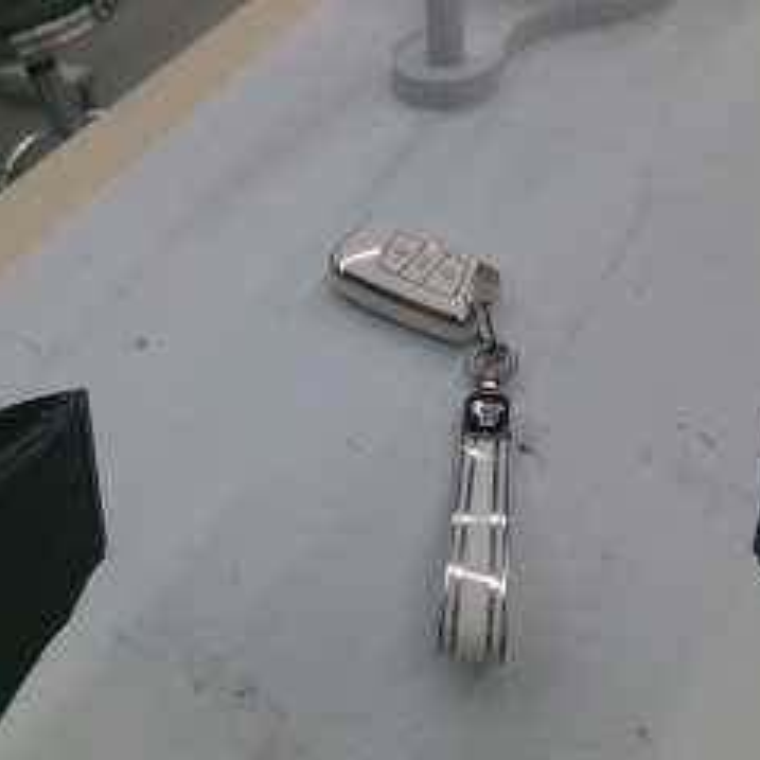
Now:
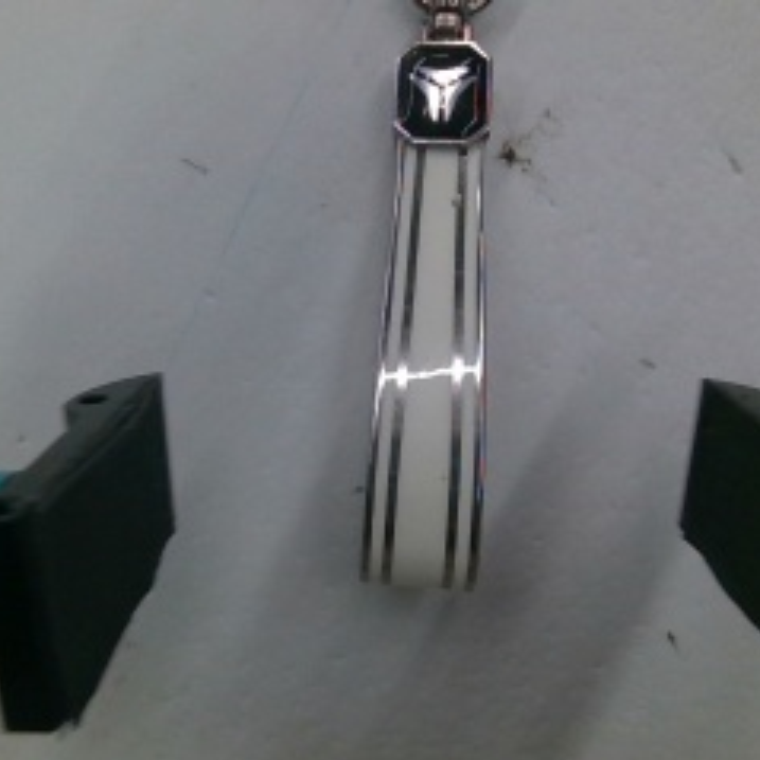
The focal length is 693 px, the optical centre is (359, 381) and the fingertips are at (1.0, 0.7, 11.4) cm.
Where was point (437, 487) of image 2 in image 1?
[483, 581]
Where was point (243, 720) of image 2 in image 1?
out of view
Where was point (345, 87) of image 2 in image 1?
[435, 413]
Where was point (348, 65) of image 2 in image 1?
[437, 403]
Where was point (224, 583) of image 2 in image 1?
[347, 676]
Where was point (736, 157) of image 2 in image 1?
[648, 454]
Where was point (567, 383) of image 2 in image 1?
[561, 567]
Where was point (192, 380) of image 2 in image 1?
[341, 552]
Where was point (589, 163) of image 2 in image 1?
[567, 454]
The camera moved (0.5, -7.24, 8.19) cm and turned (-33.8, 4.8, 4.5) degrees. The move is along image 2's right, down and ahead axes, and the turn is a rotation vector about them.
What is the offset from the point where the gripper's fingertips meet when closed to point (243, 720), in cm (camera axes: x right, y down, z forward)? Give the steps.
Same point in image 1: out of view, so can't triangulate
Depth ≈ 12.0 cm
Right of the camera = (x - centre x) · depth / focal length = (243 - 359) · 12.0 / 693 = -2.0 cm
Down from the camera = (y - centre y) · depth / focal length = (720 - 381) · 12.0 / 693 = 5.9 cm
Offset = (right, down, depth) - fingertips = (-2.0, 5.9, 12.0) - (1.0, 0.7, 11.4) = (-3.0, 5.2, 0.6) cm
If I closed now, would that point be between the fingertips? no
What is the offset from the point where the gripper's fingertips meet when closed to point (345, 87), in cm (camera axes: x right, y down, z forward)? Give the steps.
Same point in image 1: (435, 413)
Lens distortion: small
Corrected for the turn = (435, 413) rotated by (33.8, -4.8, -4.5) degrees = (367, -42)
Disparity in y = -42 - 87 = -129 px
Pixels from centre = -42 - 381 = -423 px
Depth = (focal length · move down - pixels from centre · move ahead) / disparity = (693 · (-7.24) - (-423) · 8.19) / (-129) = (-5017.32 - (-3464.37)) / (-129) = -1552.95 / (-129) = 12.0 cm
Right of the camera = (x - centre x) · depth / focal length = (345 - 359) · 12.0 / 693 = -0.2 cm
Down from the camera = (y - centre y) · depth / focal length = (87 - 381) · 12.0 / 693 = -5.1 cm
Offset = (right, down, depth) - fingertips = (-0.2, -5.1, 12.0) - (1.0, 0.7, 11.4) = (-1.2, -5.8, 0.6) cm
If I closed now, would that point be between the fingertips? no
